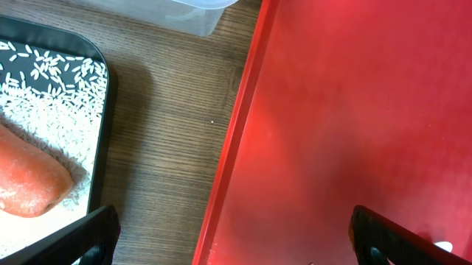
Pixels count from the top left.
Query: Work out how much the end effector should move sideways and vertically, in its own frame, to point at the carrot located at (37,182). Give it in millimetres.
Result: 123 to the left; 21 down
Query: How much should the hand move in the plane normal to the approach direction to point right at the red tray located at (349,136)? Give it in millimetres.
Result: 104 to the right; 26 down
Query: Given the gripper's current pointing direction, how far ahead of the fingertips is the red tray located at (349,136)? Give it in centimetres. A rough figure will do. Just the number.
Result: 12
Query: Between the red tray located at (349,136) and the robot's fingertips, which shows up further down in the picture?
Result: the robot's fingertips
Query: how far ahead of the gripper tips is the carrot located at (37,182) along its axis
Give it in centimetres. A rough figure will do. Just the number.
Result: 5
